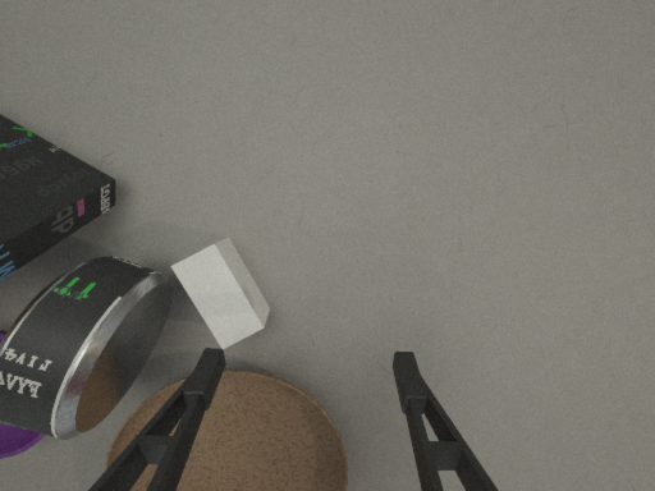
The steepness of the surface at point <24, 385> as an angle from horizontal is 1°.
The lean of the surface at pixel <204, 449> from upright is 90°.
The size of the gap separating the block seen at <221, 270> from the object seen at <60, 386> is 0.7 cm.
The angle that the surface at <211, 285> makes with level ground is 0°.
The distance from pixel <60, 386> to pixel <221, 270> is 7.9 cm.
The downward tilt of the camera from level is 81°.
